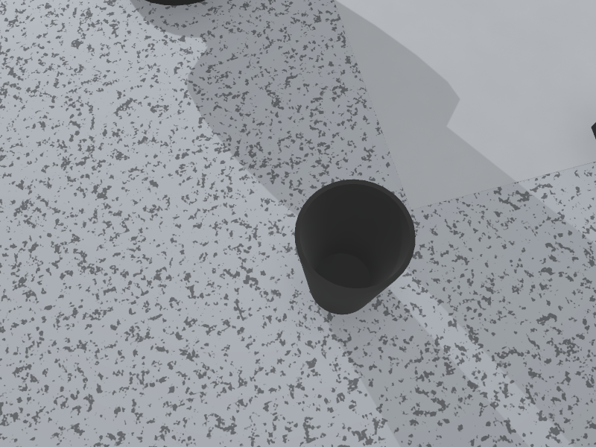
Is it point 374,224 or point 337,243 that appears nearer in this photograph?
point 374,224

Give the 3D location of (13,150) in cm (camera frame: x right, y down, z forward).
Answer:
(-22.9, -5.8, 48.4)

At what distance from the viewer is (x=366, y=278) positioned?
0.445 m

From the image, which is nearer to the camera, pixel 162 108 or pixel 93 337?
pixel 93 337

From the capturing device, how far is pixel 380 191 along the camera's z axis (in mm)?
356

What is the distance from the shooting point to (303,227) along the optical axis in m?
0.360

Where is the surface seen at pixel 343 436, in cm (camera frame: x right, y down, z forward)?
(3.1, 14.5, 41.1)

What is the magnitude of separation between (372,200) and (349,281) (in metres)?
0.094

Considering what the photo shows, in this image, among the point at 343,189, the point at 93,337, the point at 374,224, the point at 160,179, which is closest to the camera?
the point at 343,189

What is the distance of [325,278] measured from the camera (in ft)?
1.459

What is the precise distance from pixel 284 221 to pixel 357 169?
0.072m

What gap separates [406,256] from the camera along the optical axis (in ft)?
1.122

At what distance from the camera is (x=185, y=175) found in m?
0.477

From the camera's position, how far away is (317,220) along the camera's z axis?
1.257 feet

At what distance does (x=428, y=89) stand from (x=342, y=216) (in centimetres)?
17.3

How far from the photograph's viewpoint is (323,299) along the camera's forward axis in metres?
0.395

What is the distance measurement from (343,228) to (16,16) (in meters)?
0.353
